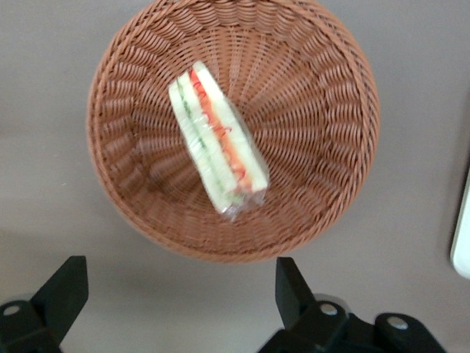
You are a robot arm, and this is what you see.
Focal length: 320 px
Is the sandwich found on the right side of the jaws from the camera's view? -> Yes
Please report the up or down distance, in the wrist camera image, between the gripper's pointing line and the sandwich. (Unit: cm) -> Up 4.2 centimeters
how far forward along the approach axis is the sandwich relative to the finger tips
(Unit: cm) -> 12.4 centimeters
